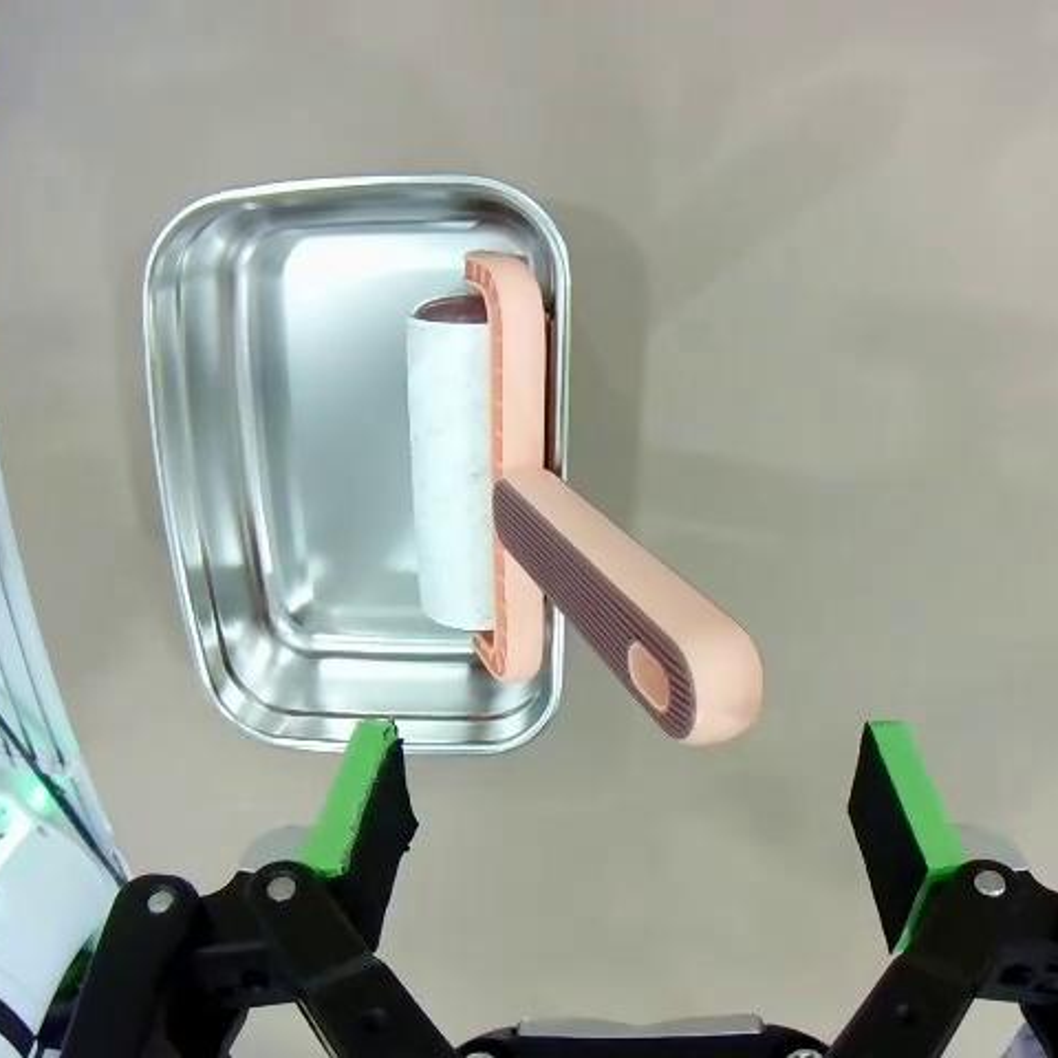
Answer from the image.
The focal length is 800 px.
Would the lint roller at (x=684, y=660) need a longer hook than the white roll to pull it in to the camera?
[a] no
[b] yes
a
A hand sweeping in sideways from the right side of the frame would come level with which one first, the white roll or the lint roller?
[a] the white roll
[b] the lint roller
b
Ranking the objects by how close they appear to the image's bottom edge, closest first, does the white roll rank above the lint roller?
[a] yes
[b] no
b
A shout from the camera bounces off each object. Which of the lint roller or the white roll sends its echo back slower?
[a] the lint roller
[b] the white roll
b
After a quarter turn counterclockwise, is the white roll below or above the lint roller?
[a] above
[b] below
b
